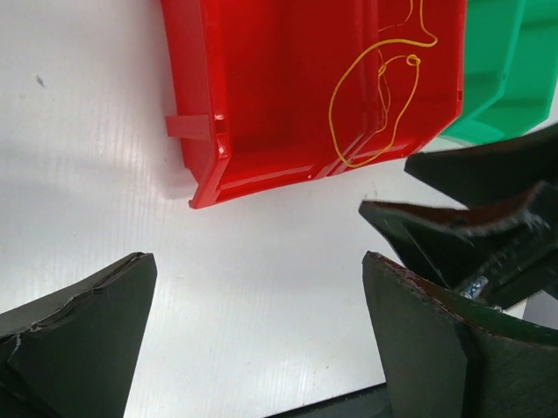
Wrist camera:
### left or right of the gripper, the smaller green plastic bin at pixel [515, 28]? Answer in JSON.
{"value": "right"}

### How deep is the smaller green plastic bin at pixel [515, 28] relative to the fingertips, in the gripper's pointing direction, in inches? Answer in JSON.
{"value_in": 11.1}

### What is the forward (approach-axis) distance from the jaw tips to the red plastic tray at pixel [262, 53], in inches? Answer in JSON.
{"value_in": 8.2}

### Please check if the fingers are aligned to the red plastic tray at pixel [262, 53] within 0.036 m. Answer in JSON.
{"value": true}

